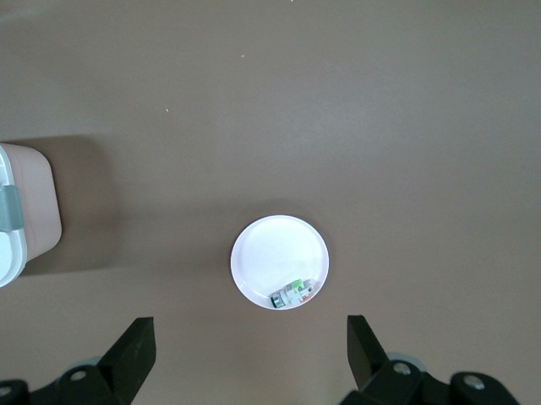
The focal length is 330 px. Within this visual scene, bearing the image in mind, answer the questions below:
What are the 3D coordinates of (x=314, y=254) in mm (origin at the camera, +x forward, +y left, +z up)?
(627, -79, -97)

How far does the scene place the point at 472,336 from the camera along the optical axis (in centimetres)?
65.4

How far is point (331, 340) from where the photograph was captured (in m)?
0.656

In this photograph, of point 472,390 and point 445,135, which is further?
point 445,135

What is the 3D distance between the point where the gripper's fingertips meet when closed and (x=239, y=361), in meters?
0.566

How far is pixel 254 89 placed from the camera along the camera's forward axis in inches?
23.22

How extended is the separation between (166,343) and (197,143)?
405mm

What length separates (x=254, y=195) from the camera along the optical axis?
0.616 metres

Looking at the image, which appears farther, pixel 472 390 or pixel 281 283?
pixel 281 283

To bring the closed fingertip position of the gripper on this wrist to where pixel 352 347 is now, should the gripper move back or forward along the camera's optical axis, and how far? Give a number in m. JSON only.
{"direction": "back", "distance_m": 0.023}

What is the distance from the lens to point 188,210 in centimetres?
62.0

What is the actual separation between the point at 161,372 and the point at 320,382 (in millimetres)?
327

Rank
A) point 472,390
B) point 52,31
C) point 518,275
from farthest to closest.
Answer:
point 518,275
point 52,31
point 472,390

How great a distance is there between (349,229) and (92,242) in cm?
49.6

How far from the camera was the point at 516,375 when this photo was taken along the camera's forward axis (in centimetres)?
66.6

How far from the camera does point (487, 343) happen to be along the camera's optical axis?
657 millimetres

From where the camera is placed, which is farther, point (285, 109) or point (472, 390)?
point (285, 109)

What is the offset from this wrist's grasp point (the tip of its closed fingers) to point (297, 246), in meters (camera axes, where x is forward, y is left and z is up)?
(0.462, -0.059, -0.022)

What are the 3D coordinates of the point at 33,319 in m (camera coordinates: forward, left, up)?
(0.650, 0.480, -0.233)

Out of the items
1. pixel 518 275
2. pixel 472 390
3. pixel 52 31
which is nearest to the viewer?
pixel 472 390

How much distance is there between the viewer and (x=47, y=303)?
64.6 centimetres

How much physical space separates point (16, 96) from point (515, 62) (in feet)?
2.968

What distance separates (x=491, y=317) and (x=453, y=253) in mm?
159

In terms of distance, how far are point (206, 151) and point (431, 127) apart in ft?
1.367

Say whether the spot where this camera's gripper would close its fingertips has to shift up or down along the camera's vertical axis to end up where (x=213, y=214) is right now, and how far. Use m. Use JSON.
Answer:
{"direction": "up", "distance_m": 0.039}

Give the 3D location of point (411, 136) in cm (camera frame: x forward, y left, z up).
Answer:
(60.1, -25.6, 12.5)

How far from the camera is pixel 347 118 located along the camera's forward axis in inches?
23.50
